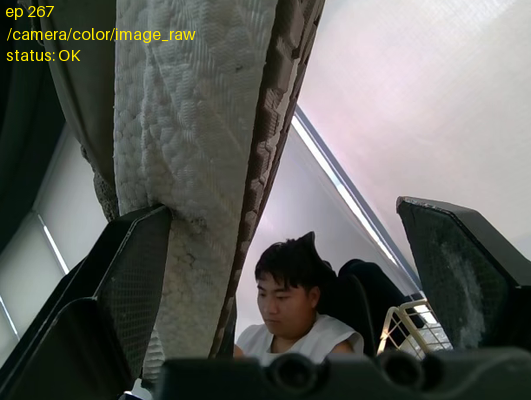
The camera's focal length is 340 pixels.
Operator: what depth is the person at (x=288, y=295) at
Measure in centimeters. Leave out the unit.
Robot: 93.3
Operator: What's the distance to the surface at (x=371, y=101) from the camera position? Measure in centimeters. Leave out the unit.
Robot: 86.4
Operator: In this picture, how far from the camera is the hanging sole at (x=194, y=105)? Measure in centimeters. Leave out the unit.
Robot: 8.2
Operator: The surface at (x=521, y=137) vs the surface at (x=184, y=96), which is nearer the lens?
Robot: surface at (x=184, y=96)
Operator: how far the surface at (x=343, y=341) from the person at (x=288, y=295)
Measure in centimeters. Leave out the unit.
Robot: 18.1
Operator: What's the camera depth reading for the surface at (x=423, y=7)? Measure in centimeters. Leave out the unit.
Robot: 71.0
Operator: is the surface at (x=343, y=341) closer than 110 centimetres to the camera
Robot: yes
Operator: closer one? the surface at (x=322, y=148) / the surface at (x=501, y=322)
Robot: surface at (x=501, y=322)
